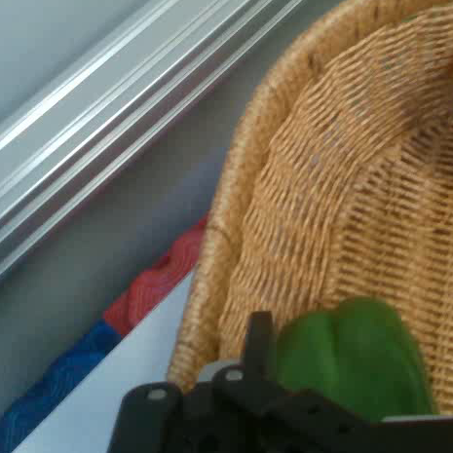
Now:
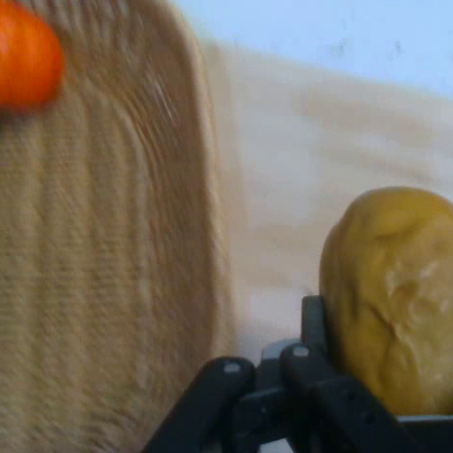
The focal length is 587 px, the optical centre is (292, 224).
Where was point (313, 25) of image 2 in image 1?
out of view
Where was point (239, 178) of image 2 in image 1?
out of view
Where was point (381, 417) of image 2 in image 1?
on the gripper
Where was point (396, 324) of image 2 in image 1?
out of view
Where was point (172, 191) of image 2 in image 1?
out of view
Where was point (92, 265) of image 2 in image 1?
out of view
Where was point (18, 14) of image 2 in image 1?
out of view
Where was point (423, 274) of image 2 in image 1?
out of view
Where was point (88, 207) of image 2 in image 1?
out of view
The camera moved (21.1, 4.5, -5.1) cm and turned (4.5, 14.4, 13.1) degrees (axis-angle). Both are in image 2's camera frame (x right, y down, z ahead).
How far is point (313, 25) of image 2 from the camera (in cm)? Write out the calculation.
In image 1: out of view, so can't triangulate
Estimated depth ≈ 43.7 cm
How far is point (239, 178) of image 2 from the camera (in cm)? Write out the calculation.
In image 1: out of view, so can't triangulate
Estimated depth ≈ 37.3 cm
